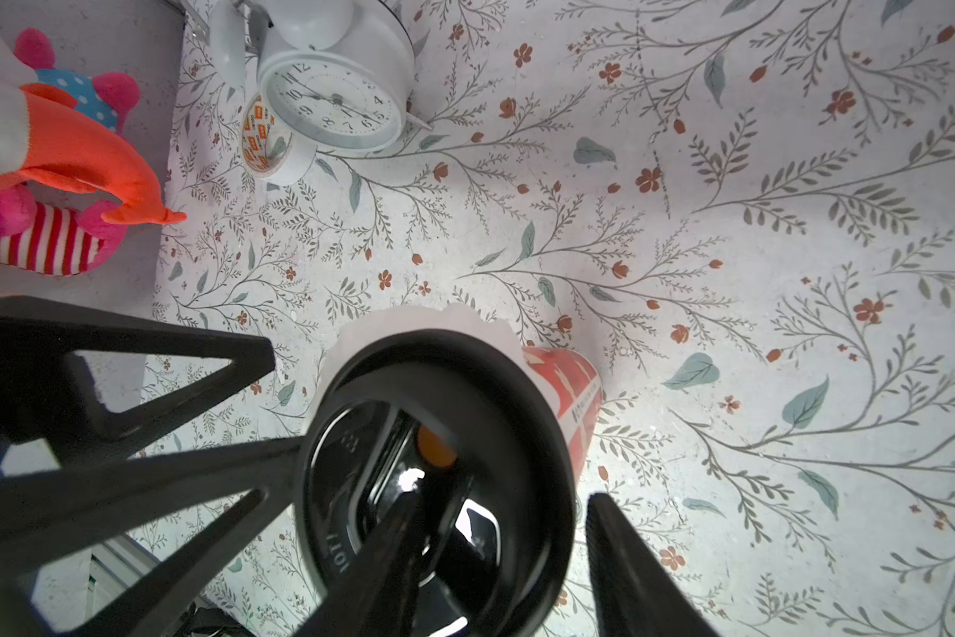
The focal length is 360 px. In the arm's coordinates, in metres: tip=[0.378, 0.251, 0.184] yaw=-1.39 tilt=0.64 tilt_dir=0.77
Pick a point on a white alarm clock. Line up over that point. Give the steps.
White alarm clock: pixel (334, 51)
Going straight down, the gripper lands at: (507, 514)
Error right in the image ≈ -0.150 m
Error up in the image ≈ 0.213 m
Image right, in the arm's axes = (cos(yaw), sin(yaw)) = (cos(-1.39), sin(-1.39)) = (0.180, -0.984)
Image up, in the arm's axes = (-sin(yaw), cos(yaw)) = (0.984, 0.180)
Move = error right × image right + error up × image up = -0.150 × (0.180, -0.984) + 0.213 × (0.984, 0.180) = (0.183, 0.186) m
Target = tip + move = (0.378, 0.251) + (0.183, 0.186) = (0.561, 0.437) m
Length of the move = √(0.183² + 0.186²) = 0.261 m
Lined up before the move (within 0.02 m)? 0.261 ≥ 0.02, so no
